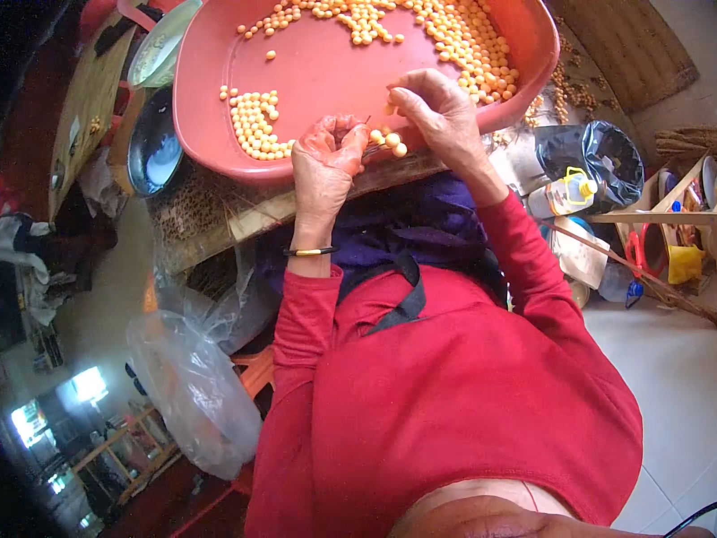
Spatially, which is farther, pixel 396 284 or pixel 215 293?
pixel 215 293

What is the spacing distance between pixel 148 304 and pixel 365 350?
1.063 meters

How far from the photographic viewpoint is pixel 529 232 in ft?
0.896

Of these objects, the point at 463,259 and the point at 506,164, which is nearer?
the point at 463,259

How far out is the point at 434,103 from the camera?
9.48 inches

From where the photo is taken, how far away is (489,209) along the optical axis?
27.9cm

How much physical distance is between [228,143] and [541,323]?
459 mm

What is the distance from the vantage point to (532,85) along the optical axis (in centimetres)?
21.5

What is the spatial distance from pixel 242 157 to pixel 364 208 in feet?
0.681

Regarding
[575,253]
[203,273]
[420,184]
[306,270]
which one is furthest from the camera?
[203,273]

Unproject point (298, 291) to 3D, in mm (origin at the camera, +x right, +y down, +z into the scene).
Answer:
(-66, 25, 297)

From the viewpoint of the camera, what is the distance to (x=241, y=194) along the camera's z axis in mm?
375

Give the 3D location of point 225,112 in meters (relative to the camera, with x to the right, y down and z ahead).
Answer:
(-0.210, -0.233, 0.334)

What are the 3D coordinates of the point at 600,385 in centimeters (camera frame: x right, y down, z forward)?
(19.2, 9.7, 14.3)

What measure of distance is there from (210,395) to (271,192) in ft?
1.761

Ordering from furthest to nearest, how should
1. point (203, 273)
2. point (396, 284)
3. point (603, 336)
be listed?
point (203, 273), point (603, 336), point (396, 284)

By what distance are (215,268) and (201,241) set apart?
356 mm

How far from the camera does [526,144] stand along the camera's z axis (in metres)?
0.697

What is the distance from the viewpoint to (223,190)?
0.374 meters

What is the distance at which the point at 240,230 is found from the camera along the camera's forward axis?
0.384 metres

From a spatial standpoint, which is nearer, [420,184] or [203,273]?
[420,184]

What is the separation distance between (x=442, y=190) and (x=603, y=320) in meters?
0.501

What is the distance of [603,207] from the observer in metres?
0.487
